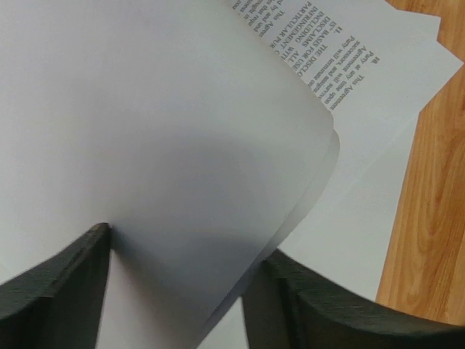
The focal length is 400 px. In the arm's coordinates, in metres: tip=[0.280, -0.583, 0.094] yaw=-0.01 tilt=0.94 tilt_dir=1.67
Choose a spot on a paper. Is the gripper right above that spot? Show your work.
Paper: at (65, 111)
Spot straight below the gripper: (173, 237)
Gap right in the image ~ -0.050 m
Gap up in the image ~ 0.053 m
Image right, in the arm's axes = (cos(yaw), sin(yaw)) = (cos(-0.01), sin(-0.01)) = (1.000, -0.010)
Image up, in the arm's axes = (-sin(yaw), cos(yaw)) = (0.010, 1.000)
Move = gap right * image right + gap up * image up = -0.050 * (1.000, -0.010) + 0.053 * (0.010, 1.000) = (-0.049, 0.053) m
Goal = tip + move = (0.280, -0.583) + (-0.049, 0.053) = (0.231, -0.530) m
Distance to move = sqrt((-0.049)**2 + 0.053**2) = 0.072 m
Lined up (within 0.02 m)? 0.072 >= 0.02, so no
